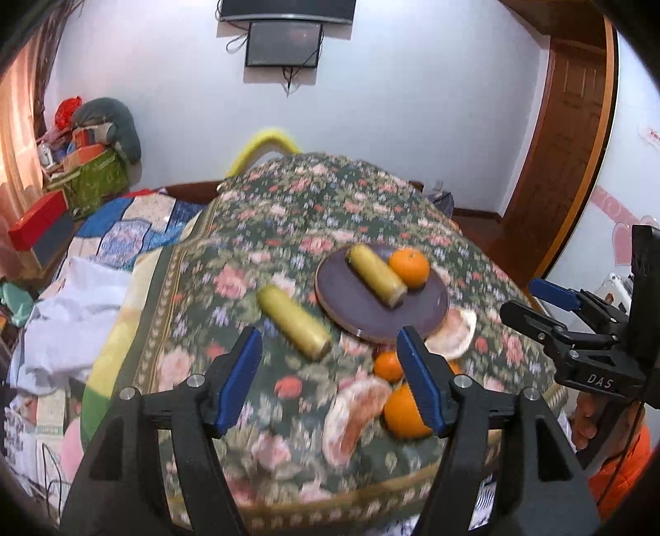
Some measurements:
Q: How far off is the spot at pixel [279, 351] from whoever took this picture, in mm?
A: Around 264 millimetres.
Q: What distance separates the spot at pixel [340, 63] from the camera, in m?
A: Around 1.120 metres.
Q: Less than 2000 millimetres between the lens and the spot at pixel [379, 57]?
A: Yep.
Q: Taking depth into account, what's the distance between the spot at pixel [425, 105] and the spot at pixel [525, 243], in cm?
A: Around 145.1 centimetres.
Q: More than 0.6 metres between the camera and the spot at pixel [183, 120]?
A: Yep.
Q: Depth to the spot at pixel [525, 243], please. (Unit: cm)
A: Around 175.9 centimetres.
